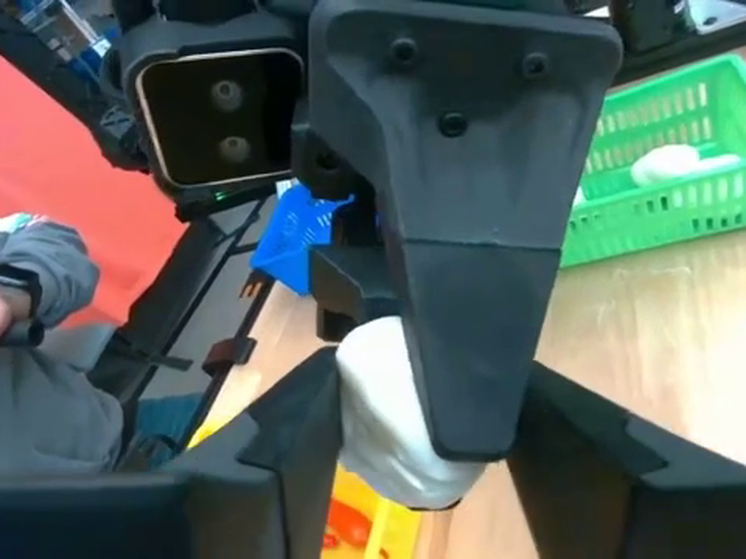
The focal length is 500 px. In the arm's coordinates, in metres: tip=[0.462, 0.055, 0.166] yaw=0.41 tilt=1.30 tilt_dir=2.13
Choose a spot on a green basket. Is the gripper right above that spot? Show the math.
Green basket: at (703, 107)
Spot straight below the gripper: (423, 366)
Gap right in the picture ≈ 0.167 m
Gap up in the picture ≈ 0.260 m
Picture right, in the arm's axes = (cos(yaw), sin(yaw)) = (cos(0.41), sin(0.41)) = (0.917, 0.399)
Picture up, in the arm's axes = (-sin(yaw), cos(yaw)) = (-0.399, 0.917)
Move = gap right × picture right + gap up × picture up = 0.167 × (0.917, 0.399) + 0.260 × (-0.399, 0.917) = (0.049, 0.305) m
New position = tip + move = (0.462, 0.055) + (0.049, 0.305) = (0.511, 0.360) m
Length of the move = √(0.049² + 0.305²) = 0.309 m
Lined up (within 0.02 m)? 0.309 ≥ 0.02, so no
